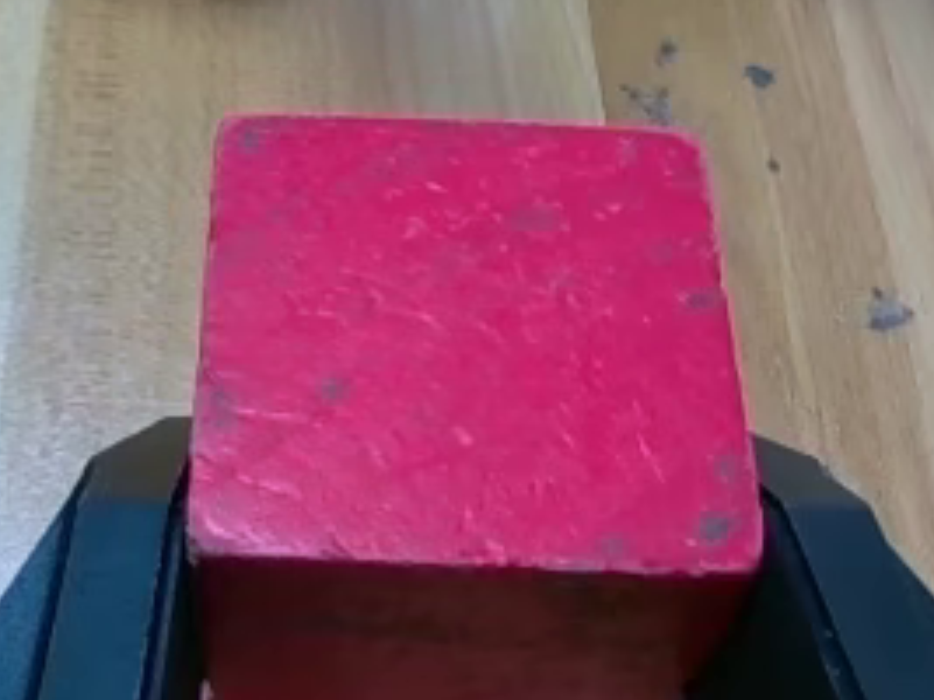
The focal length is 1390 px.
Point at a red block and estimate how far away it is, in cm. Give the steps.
Pixel: (480, 523)
Edge pixels: (199, 426), (751, 443)
Apparent size = sqrt((751 - 199)**2 + (443 - 426)**2) = 552 px
True size ~ 3.9 cm
Distance = focal length * true size / apparent size = 1390 * 3.9 / 552 = 9.8 cm
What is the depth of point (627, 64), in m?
0.204
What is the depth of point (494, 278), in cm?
10.5
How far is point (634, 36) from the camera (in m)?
0.207
